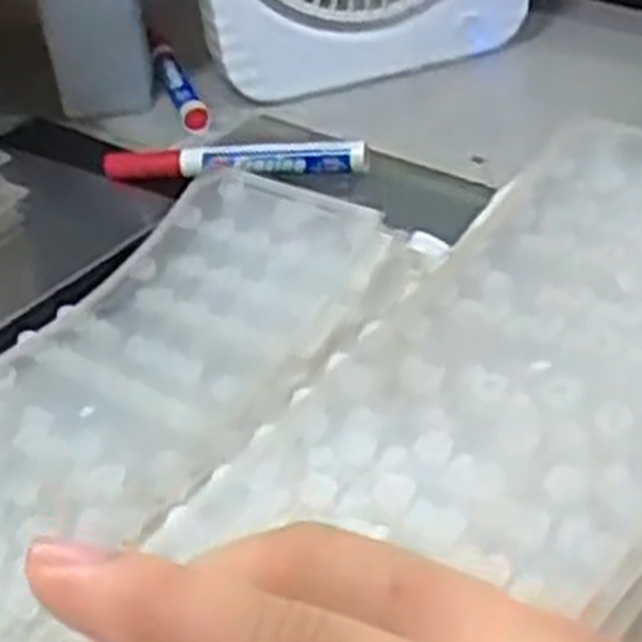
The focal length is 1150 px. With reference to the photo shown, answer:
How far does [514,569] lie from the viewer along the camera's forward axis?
28.2 cm

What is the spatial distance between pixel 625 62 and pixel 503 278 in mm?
373

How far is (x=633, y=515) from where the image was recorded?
29.2cm

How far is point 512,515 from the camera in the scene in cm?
29.8

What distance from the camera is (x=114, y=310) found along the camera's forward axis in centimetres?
44.3

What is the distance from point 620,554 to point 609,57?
50.2cm

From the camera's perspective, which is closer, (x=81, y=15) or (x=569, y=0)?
(x=81, y=15)

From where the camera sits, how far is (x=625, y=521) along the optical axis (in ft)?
0.951

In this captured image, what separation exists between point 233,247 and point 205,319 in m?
0.038

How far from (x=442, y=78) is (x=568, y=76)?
0.076 m

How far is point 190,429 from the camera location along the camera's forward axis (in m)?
0.380

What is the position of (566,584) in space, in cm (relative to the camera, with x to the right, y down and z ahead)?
(5.9, 6.3, 27.5)

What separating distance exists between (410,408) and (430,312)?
0.167 ft

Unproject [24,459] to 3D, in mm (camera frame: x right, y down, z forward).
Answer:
(-97, 46, 378)

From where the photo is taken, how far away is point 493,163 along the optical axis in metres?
0.610

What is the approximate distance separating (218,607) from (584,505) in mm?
149

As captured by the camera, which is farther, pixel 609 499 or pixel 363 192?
pixel 363 192

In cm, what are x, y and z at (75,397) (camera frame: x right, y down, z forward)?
(-8.6, 2.7, 40.3)

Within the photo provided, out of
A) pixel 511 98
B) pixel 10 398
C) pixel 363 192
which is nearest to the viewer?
pixel 10 398

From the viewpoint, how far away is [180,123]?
0.686m

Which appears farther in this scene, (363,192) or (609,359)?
(363,192)

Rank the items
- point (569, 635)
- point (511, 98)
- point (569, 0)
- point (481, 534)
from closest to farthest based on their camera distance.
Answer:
point (569, 635)
point (481, 534)
point (511, 98)
point (569, 0)

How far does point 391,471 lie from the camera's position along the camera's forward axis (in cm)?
32.3
